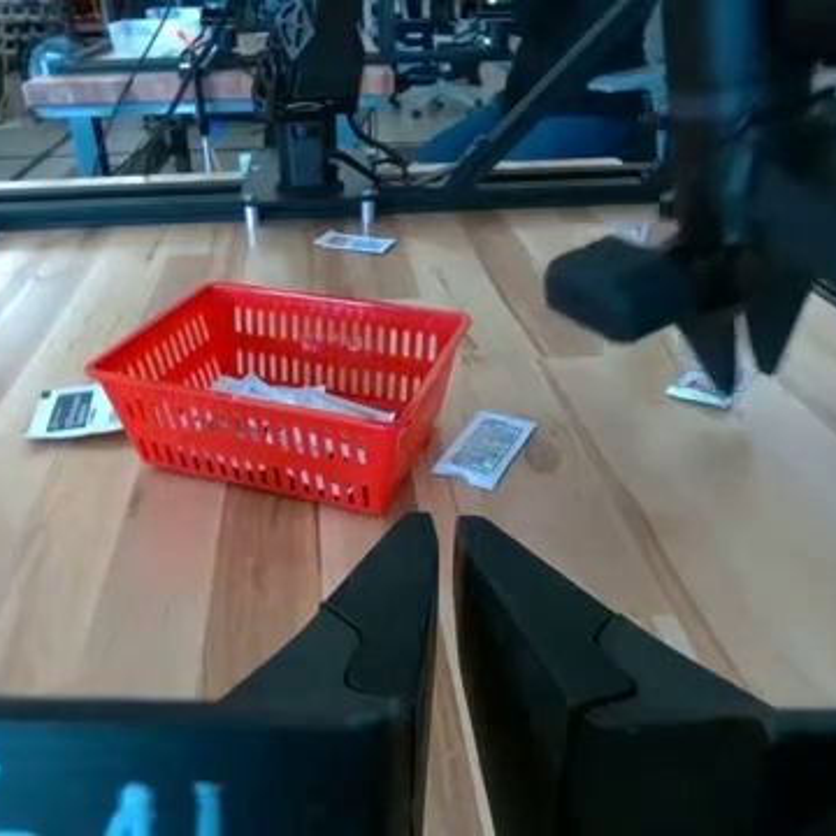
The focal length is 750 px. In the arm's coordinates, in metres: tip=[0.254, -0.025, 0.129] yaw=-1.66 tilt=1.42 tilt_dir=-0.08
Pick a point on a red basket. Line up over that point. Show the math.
Red basket: at (368, 349)
Going straight down, the gripper lands: below the picture
Error right in the picture ≈ -0.024 m
Error up in the picture ≈ 0.289 m
Picture right, in the arm's axes = (cos(yaw), sin(yaw)) = (cos(-1.66), sin(-1.66)) = (-0.089, -0.996)
Picture up, in the arm's axes = (-sin(yaw), cos(yaw)) = (0.996, -0.089)
Move = error right × picture right + error up × picture up = -0.024 × (-0.089, -0.996) + 0.289 × (0.996, -0.089) = (0.290, -0.002) m
Goal = tip + move = (0.254, -0.025) + (0.290, -0.002) = (0.544, -0.027) m
Distance to move = √(0.290² + (-0.002)²) = 0.290 m
Already lined up (within 0.02 m)? 0.290 ≥ 0.02, so no
